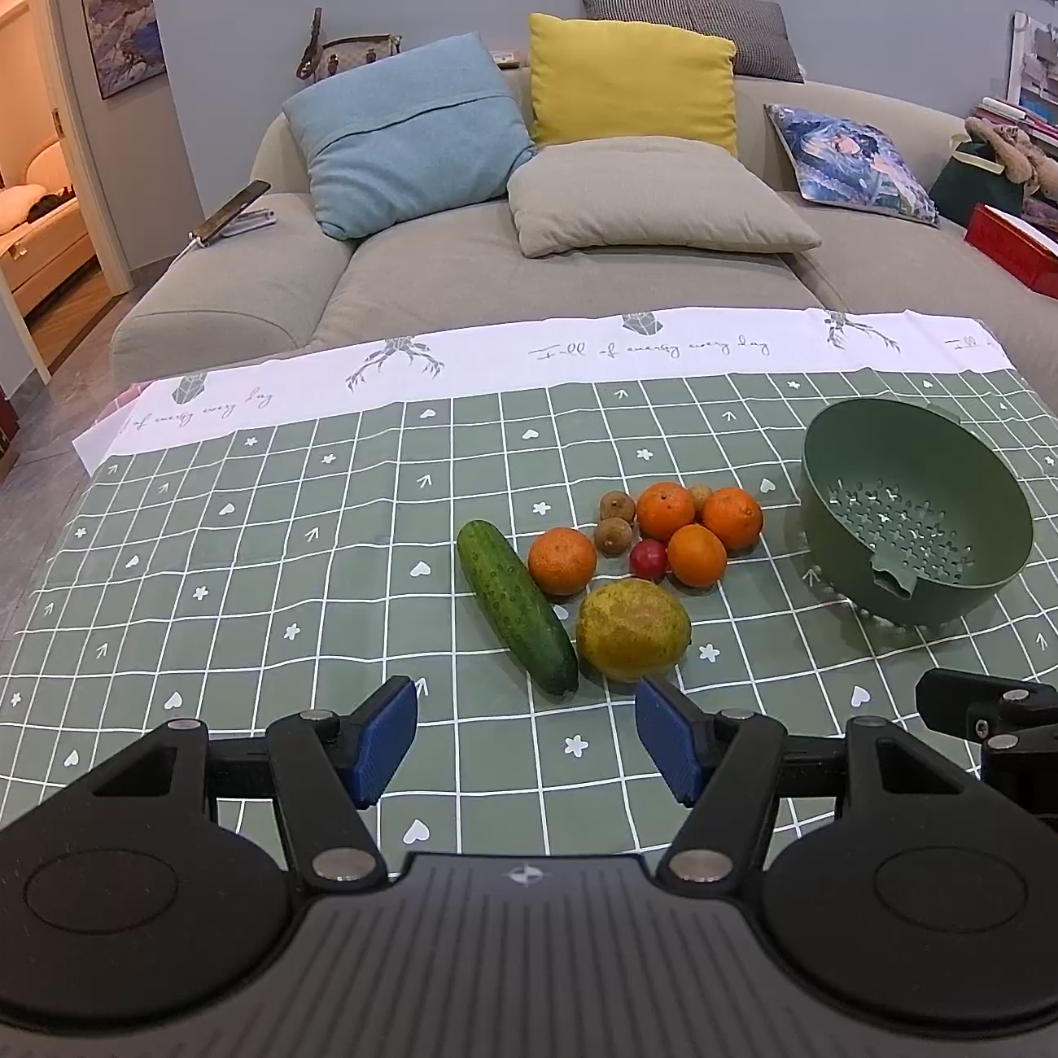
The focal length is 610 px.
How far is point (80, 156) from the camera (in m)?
1.701
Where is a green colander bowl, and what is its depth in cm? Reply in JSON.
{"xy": [917, 519], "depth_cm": 43.6}
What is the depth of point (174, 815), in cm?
6.2
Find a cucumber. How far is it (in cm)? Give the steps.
Pixel: (519, 611)
Endpoints: (490, 625), (541, 593)
Apparent span = sqrt((541 - 490)^2 + (625 - 593)^2) = 60 px
Real span ≈ 3.8 cm
Depth = focal length * real span / apparent span = 610 * 3.8 / 60 = 38.6 cm
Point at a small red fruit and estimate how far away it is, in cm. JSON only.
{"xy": [650, 553], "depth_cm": 40.9}
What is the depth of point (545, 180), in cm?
82.5
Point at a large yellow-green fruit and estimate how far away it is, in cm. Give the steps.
Pixel: (632, 630)
Endpoints: (578, 648), (683, 608)
Apparent span = sqrt((683 - 578)^2 + (648 - 608)^2) = 112 px
Real span ≈ 6.4 cm
Depth = focal length * real span / apparent span = 610 * 6.4 / 112 = 34.9 cm
